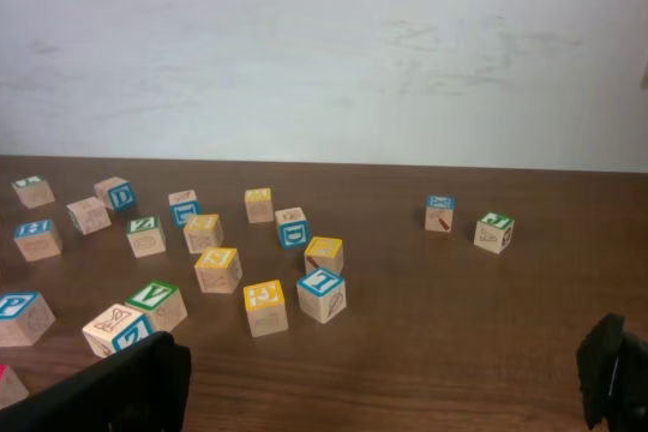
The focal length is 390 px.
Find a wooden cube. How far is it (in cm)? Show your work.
Position in the image: (19, 316)
Edge pixels: (21, 293), (21, 345)
Span in the image = 345 - 293 = 52 px
True span: about 4.1 cm
Distance = focal length * true span / span in the image = 390 * 4.1 / 52 = 30.7 cm
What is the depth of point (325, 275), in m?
0.34
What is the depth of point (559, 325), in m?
0.33
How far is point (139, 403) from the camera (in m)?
0.08
